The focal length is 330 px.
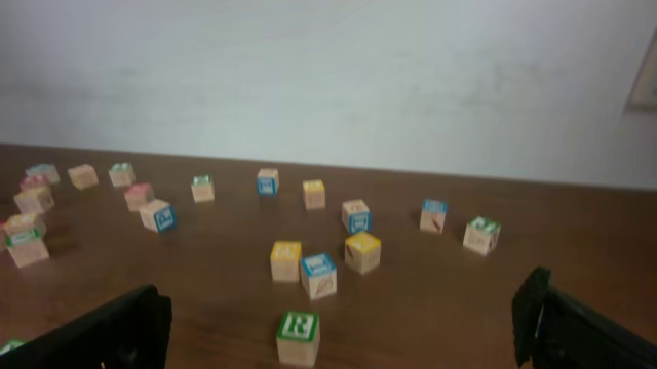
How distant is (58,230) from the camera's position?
464 millimetres

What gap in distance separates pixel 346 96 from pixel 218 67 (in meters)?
0.244

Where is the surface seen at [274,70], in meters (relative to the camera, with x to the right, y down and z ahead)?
(-0.091, -0.203, 0.593)

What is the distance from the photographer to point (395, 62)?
54.6 cm

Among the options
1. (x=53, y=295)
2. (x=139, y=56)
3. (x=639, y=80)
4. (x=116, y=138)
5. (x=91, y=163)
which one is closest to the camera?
(x=53, y=295)

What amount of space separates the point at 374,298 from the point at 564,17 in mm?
478

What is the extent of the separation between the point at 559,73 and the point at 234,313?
565 millimetres

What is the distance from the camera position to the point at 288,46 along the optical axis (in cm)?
57.0

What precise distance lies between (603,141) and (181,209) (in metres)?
0.678

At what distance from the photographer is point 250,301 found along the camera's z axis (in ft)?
1.123

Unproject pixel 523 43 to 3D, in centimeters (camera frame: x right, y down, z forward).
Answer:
(29.7, -21.1, 49.6)

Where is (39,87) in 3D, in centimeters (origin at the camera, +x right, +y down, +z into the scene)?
(-61.9, -20.9, 71.4)

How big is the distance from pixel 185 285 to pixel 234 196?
20.3 centimetres

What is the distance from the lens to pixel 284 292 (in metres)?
0.354

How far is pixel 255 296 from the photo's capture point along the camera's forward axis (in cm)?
35.0

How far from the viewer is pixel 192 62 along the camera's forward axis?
617 mm

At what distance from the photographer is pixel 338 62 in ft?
1.852

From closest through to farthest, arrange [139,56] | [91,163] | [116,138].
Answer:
[139,56], [91,163], [116,138]

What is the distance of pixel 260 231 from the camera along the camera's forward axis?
457 millimetres

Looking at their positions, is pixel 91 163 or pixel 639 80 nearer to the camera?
pixel 639 80

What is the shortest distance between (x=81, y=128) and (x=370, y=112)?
2.107 feet

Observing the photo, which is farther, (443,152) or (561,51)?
(443,152)

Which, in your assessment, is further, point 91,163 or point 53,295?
point 91,163
